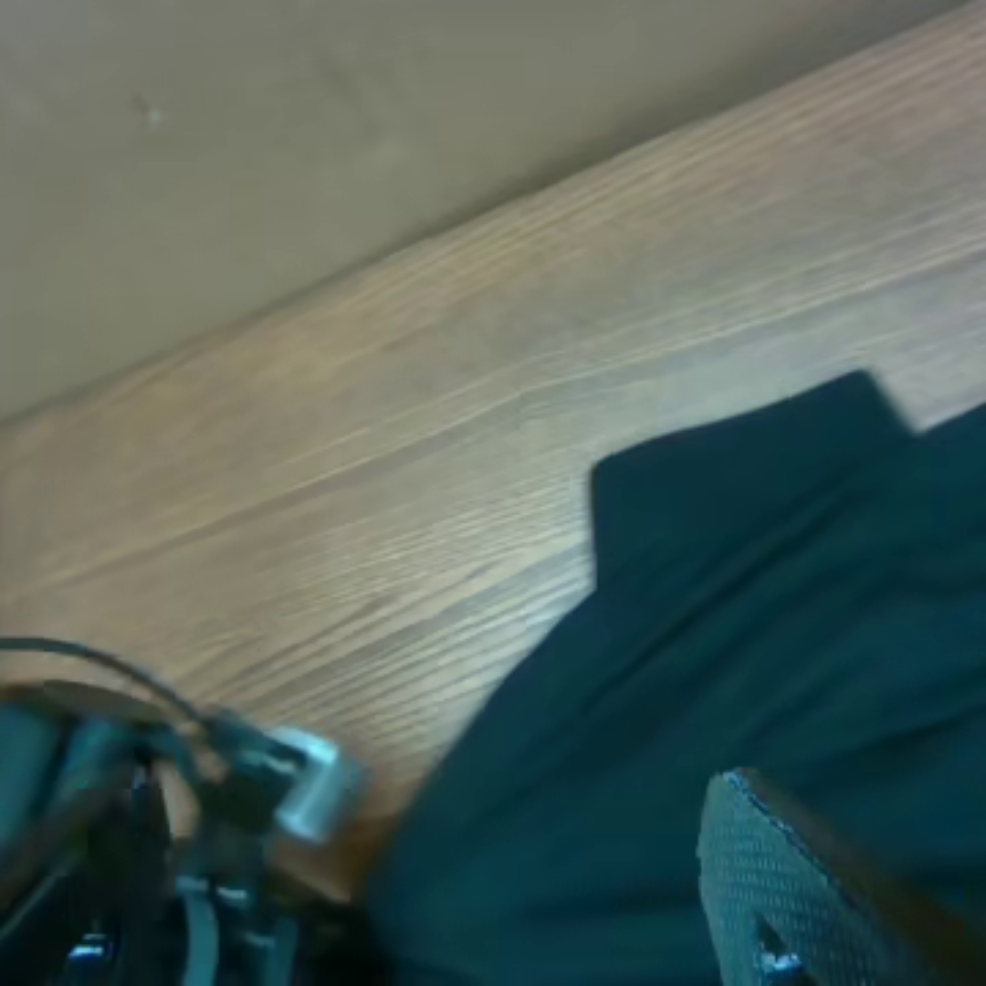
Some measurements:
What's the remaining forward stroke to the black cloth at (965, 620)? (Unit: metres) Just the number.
0.273
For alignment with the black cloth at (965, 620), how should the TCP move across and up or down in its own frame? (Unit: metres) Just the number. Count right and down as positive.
(0.244, 0.152)
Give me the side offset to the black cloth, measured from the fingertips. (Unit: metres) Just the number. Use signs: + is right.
0.244
